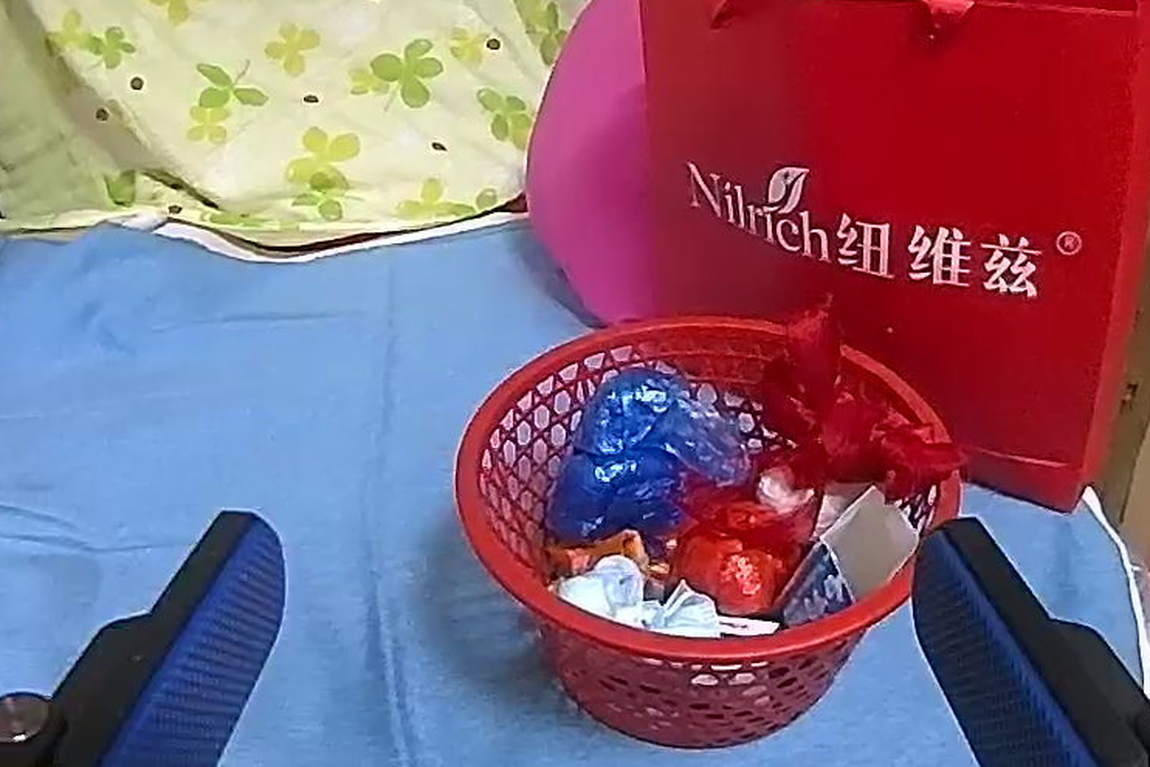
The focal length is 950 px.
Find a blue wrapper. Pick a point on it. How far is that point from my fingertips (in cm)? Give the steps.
Where the fingertips would meet: pixel (598, 522), depth ≈ 12.9 cm
Blue wrapper: pixel (647, 437), depth ≈ 50.0 cm
Ahead = object depth − fingertip depth = 50.0 − 12.9 = 37.1 cm
Right of the fingertips ≈ 2.9 cm
Down from the fingertips ≈ 5.8 cm
Total distance = √(ahead² + right² + down²) = √(37.1² + 2.9² + 5.8²) = 37.7 cm
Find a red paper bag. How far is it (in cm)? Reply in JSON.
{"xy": [913, 137], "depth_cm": 50.5}
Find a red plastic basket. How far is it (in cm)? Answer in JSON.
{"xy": [664, 688], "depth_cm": 39.7}
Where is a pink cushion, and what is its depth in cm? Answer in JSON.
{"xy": [586, 137], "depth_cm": 82.8}
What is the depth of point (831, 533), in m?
0.405
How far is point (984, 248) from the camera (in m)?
0.513
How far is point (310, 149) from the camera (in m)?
1.211
